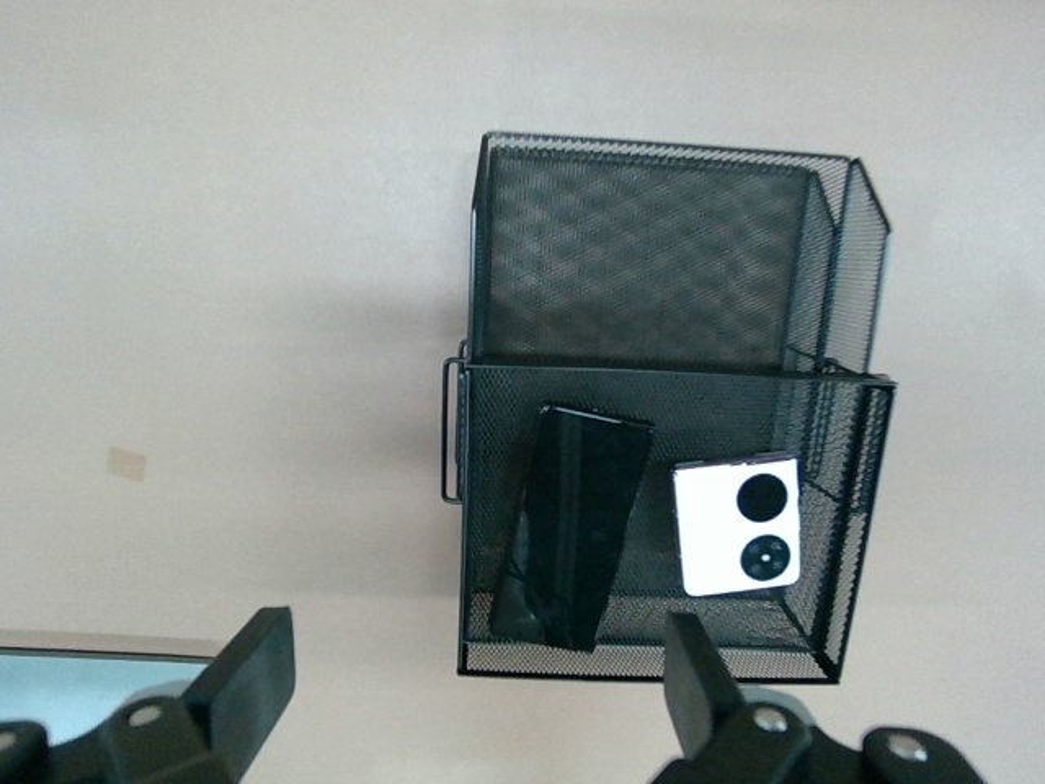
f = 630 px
* **width across the lavender phone:** 7.7 cm
* **spatial distance the lavender phone near column 738, row 521 to the basket near column 653, row 245:** 21.8 cm
* **depth at the lavender phone:** 38.7 cm
